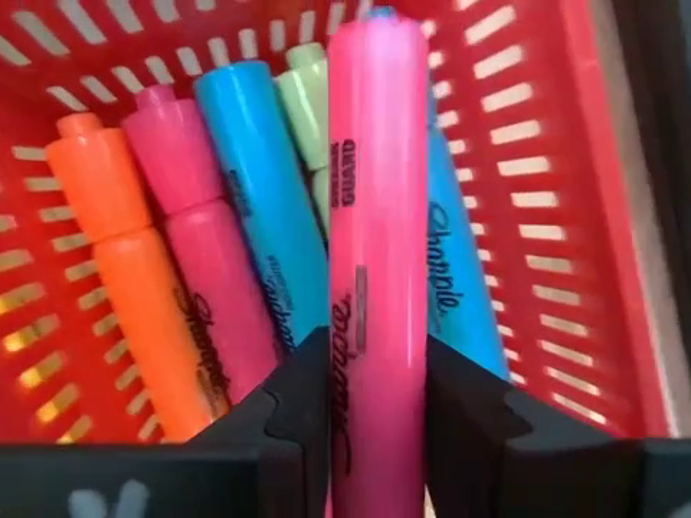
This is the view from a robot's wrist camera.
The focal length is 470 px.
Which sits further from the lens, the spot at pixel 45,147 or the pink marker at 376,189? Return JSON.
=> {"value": "spot at pixel 45,147"}
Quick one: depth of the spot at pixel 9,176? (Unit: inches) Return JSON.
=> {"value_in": 3.7}
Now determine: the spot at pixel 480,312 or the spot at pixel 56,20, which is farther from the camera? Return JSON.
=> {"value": "spot at pixel 480,312"}
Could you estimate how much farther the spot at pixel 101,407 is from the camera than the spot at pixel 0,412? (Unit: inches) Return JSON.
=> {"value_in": 1.1}
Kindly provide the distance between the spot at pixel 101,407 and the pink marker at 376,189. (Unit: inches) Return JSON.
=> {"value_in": 3.2}
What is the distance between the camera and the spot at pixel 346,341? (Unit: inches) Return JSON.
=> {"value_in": 3.1}
